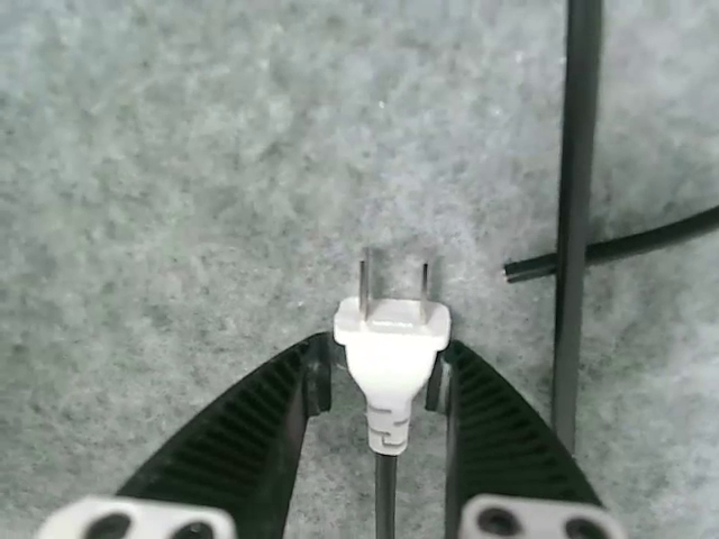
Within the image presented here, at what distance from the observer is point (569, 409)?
4.87 inches

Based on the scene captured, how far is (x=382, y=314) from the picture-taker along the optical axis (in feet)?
0.360

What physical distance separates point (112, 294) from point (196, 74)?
5.5 cm

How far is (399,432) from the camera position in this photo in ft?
0.391

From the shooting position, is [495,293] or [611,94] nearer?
[611,94]

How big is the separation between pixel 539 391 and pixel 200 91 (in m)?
0.101

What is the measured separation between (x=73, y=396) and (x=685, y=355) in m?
0.151

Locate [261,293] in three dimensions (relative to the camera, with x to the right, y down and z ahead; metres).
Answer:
(-0.025, 0.005, 0.116)

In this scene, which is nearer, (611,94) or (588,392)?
(611,94)

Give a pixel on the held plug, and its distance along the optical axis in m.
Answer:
(390, 338), 0.106 m

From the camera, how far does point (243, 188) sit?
104 millimetres

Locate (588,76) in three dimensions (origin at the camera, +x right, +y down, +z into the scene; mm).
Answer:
(39, -34, 90)

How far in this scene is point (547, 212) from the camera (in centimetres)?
10.3

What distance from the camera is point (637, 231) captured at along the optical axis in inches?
4.09

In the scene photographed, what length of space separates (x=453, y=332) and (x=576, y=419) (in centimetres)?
4.0

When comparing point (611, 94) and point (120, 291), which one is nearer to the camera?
point (611, 94)

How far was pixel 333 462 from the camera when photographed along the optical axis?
0.138m

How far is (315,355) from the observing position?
0.112 m
